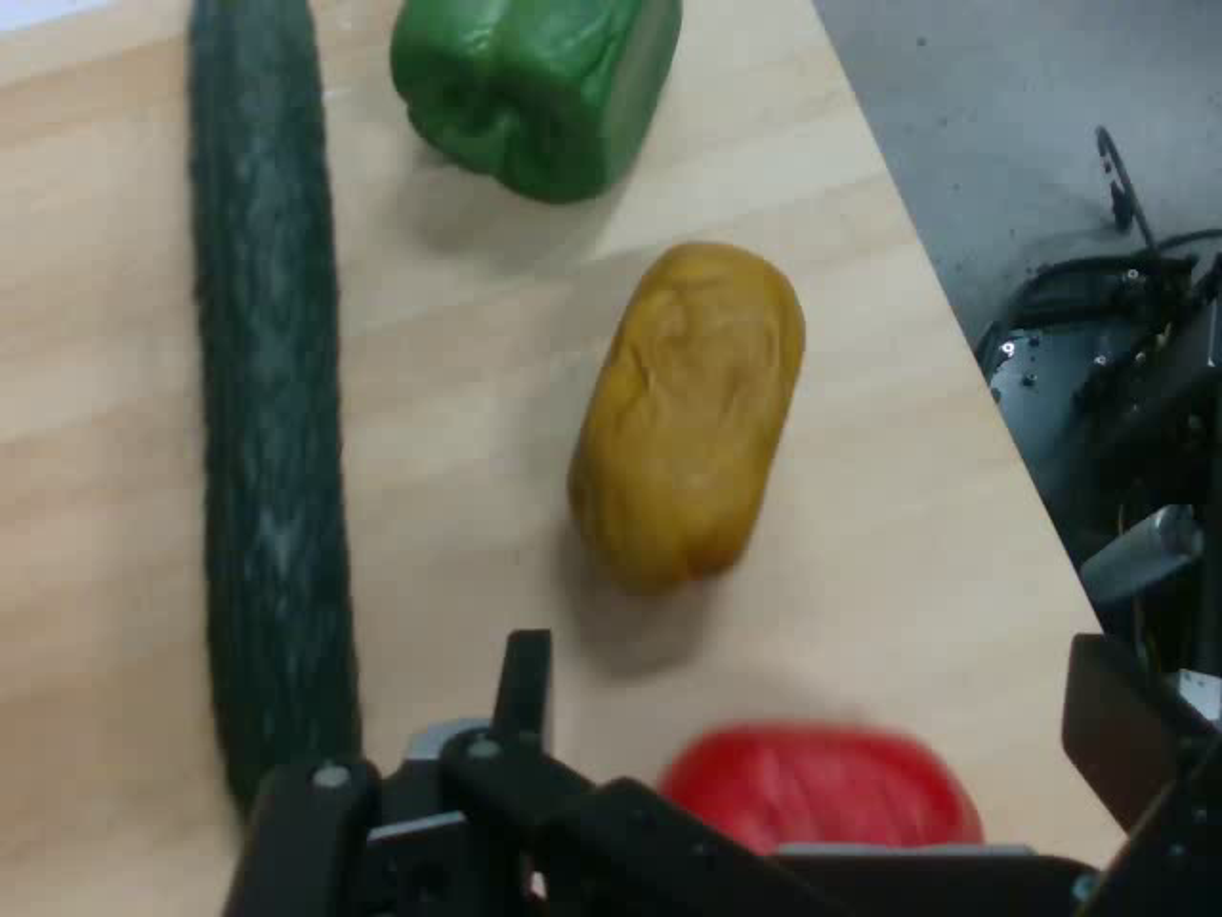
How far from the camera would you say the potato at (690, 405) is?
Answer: Approx. 27.5 cm
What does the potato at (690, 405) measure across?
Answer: Approx. 4.5 cm
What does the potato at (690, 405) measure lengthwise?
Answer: Approx. 9.0 cm
